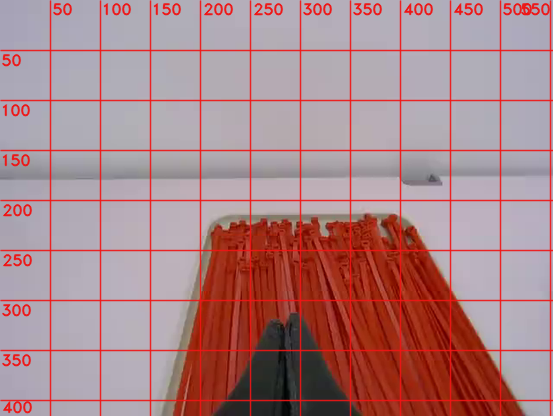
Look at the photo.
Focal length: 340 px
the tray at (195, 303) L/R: left
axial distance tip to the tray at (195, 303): 19.0 cm
